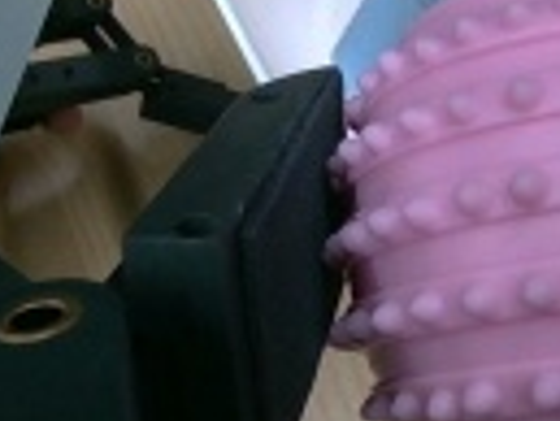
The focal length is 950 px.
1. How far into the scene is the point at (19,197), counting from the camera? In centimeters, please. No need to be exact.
35 cm
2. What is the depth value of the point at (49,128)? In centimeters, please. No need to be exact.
33 cm
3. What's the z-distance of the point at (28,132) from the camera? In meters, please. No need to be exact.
0.35 m
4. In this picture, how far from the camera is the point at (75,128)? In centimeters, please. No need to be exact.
33 cm
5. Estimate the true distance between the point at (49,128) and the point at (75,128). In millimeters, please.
8 mm
